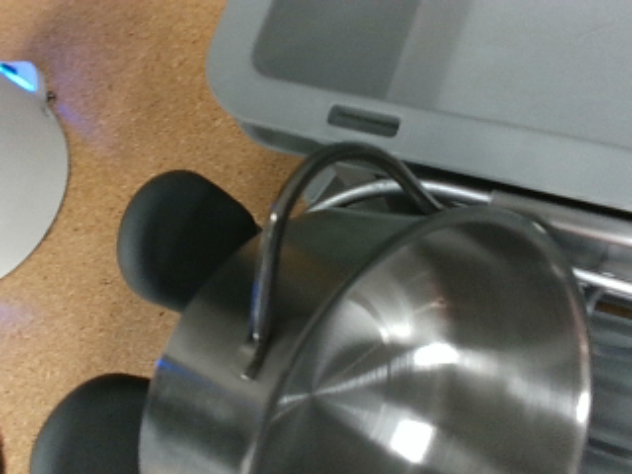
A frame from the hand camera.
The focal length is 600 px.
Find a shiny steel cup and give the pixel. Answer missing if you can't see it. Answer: (x=407, y=346)
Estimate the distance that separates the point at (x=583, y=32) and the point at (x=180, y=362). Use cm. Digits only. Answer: 24.6
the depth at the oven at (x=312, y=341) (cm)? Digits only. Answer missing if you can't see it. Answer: missing
